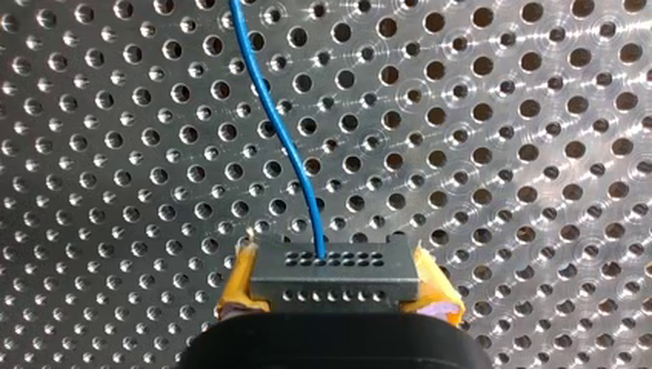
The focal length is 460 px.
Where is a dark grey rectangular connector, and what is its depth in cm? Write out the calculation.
Pixel: (365, 279)
Edge pixels: (252, 273), (417, 273)
Apparent size = 417 − 252 = 165 px
Real size ≈ 4.3 cm
Depth = focal length × real size ÷ apparent size = 460 × 4.3 ÷ 165 = 12.0 cm
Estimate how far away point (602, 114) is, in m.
0.20
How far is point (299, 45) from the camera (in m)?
0.21
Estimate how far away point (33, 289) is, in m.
0.27
